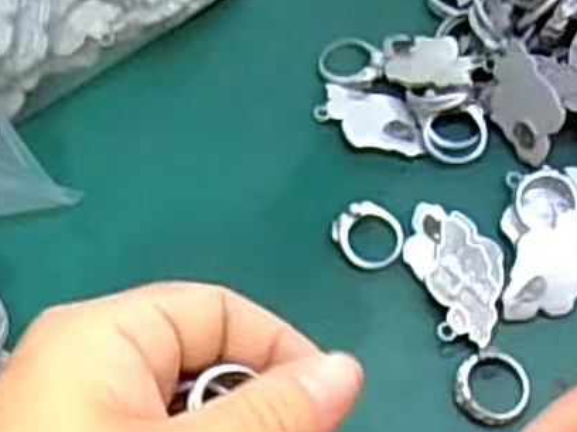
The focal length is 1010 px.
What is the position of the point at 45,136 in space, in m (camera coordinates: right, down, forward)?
(-0.082, -0.027, 0.342)

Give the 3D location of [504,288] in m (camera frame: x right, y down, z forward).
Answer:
(0.064, 0.021, 0.299)

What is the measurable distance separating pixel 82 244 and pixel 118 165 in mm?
31

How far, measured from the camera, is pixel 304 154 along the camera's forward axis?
334 millimetres

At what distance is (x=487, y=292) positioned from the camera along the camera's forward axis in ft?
0.978

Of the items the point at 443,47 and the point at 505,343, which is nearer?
the point at 505,343

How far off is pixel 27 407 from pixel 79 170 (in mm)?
142

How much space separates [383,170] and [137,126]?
3.37 inches

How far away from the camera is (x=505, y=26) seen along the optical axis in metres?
0.335

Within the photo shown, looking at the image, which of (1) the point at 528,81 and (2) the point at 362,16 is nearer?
(1) the point at 528,81

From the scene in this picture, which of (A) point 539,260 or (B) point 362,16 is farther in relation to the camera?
(B) point 362,16

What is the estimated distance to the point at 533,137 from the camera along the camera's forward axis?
1.051 ft

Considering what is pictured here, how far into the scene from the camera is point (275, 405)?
0.729ft

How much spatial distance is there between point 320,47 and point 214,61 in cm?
3.8

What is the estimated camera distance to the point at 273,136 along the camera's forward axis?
13.35 inches

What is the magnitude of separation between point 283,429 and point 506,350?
0.100 metres

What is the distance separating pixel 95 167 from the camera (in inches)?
13.28

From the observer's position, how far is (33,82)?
1.110 feet

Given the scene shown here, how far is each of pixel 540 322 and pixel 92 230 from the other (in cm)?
14.2

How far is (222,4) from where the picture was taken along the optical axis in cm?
36.6

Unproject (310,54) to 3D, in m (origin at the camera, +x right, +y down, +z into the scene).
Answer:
(0.008, -0.056, 0.350)
